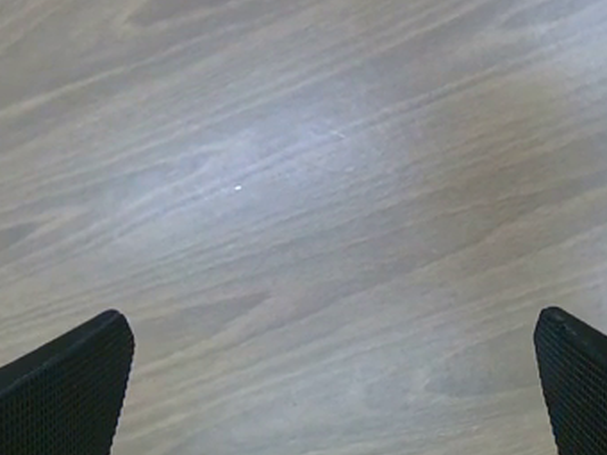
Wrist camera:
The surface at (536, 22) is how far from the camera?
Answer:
Close to 28.4 centimetres.
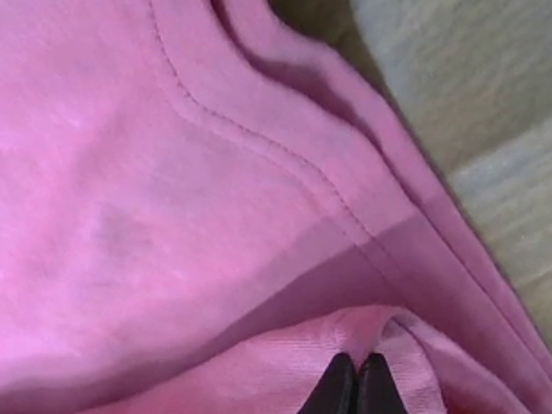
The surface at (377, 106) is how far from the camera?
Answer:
Close to 14.9 centimetres.
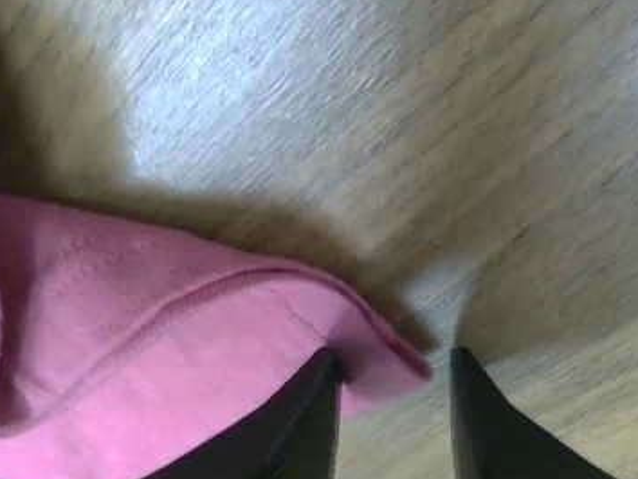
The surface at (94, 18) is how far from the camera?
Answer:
Close to 12.7 centimetres.
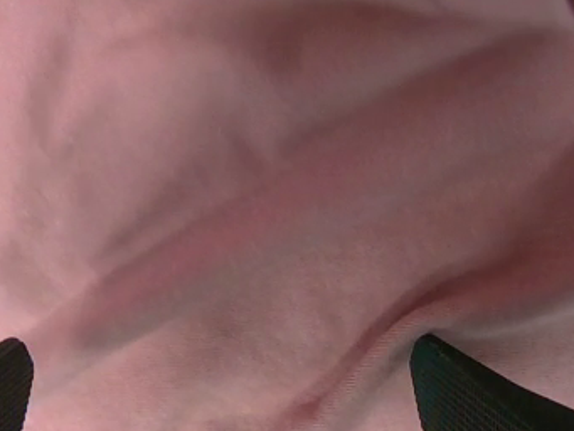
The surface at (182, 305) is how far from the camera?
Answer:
Close to 16.0 centimetres.
